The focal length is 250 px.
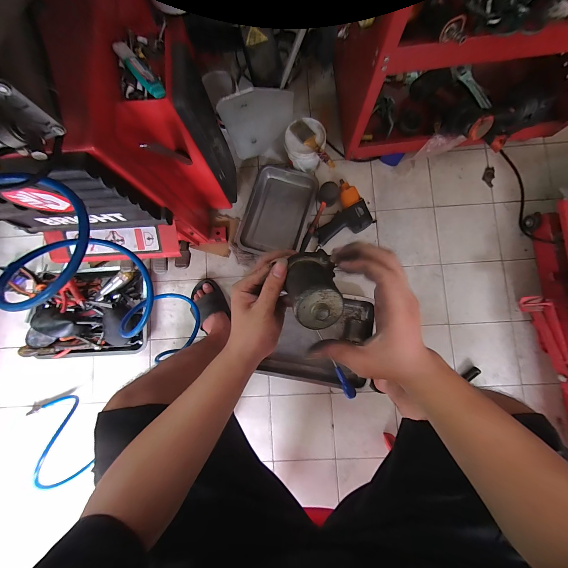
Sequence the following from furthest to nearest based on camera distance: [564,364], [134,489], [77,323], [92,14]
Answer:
[77,323] → [564,364] → [92,14] → [134,489]

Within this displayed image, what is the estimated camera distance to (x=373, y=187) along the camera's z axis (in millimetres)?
886

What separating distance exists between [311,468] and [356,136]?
1.034 metres

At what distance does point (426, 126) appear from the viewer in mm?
799

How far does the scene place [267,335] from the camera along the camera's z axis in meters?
0.289

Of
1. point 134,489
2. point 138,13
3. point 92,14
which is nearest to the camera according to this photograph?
point 134,489

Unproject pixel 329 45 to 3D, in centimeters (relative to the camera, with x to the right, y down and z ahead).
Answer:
(15.9, -84.5, 87.8)

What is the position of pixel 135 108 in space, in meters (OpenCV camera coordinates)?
(-0.252, -0.298, 0.421)

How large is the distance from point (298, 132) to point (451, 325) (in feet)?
2.612

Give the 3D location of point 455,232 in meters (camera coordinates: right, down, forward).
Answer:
(0.600, -0.178, 0.865)

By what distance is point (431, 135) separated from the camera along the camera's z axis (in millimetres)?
775

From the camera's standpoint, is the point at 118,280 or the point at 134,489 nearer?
the point at 134,489

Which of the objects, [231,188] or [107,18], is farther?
[231,188]

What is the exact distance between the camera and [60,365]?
1114mm

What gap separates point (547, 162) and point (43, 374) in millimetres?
2151

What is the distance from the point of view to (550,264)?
0.771 meters

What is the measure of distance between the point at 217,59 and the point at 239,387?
1.173m

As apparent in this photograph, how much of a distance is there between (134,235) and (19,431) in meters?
0.870

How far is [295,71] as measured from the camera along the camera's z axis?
35.92 inches

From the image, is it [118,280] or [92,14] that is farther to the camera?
[118,280]

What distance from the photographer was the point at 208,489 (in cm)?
32.9

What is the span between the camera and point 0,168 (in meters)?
0.370

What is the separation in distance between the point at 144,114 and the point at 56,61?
117mm
